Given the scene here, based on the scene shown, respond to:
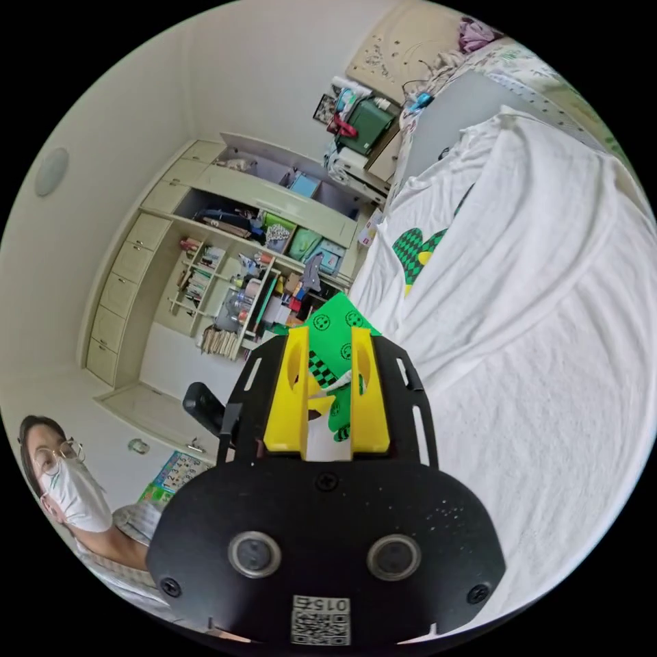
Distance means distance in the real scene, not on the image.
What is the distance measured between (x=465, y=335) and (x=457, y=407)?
0.08m

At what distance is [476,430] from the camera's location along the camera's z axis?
12.7cm

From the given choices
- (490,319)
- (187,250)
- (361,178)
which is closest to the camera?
(490,319)

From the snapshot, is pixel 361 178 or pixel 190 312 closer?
pixel 361 178

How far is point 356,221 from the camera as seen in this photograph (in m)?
2.74

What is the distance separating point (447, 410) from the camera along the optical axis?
164mm

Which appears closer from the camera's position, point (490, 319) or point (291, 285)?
point (490, 319)

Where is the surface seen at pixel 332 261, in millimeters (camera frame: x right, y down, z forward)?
(99, -1044, 2689)

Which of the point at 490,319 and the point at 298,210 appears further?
the point at 298,210

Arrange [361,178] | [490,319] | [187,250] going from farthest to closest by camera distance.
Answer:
[187,250]
[361,178]
[490,319]

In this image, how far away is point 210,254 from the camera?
8.203ft

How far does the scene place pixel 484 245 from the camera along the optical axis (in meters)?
0.18

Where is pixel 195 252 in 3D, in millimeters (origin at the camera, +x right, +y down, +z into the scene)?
(-2032, -1242, 2438)

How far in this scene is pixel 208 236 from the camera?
2.23m

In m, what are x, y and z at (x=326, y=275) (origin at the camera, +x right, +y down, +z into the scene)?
(0.017, -0.757, 2.475)

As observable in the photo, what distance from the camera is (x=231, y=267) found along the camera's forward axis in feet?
8.76

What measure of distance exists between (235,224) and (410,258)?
2.60m

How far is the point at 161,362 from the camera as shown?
93.02 inches

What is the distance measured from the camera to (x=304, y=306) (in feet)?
9.33

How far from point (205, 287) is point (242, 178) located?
5.625ft

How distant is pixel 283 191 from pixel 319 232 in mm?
843

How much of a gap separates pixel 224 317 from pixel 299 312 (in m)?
1.10

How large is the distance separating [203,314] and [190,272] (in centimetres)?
71.0
